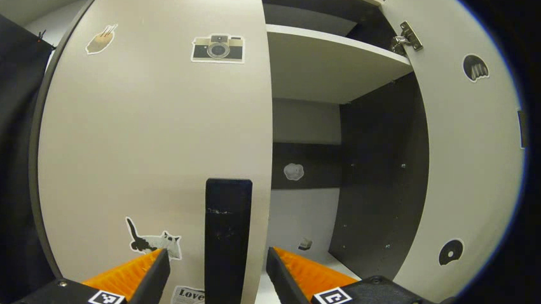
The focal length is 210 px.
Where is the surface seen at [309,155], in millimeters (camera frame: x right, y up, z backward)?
(56, -6, -287)

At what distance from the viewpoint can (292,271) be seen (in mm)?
106

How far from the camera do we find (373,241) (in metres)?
0.169

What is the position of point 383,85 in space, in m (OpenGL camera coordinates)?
(0.114, 0.069, -0.165)

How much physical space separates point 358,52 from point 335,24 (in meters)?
0.138

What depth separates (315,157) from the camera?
28.7cm

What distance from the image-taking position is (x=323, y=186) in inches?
11.30

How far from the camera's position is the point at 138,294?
0.060 meters

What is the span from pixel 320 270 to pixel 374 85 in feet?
0.589

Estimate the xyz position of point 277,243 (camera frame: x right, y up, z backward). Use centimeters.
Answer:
(1.7, -15.0, -27.0)

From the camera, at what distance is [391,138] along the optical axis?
0.161 meters

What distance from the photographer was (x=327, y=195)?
0.287 meters

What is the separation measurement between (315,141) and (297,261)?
202 mm

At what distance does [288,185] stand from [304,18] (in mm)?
254

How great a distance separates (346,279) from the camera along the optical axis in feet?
0.286

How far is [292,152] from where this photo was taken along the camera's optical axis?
11.24 inches

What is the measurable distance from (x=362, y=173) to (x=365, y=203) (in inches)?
1.50
